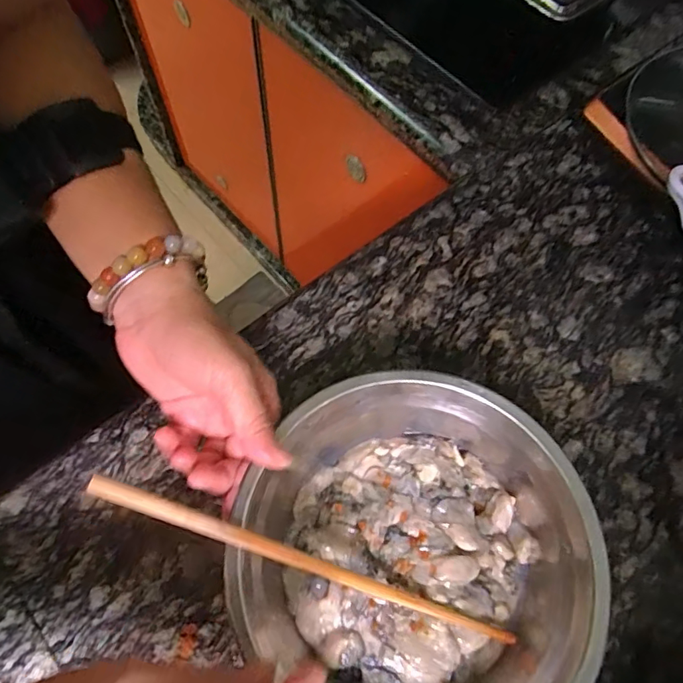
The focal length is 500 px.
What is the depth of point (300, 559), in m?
0.256
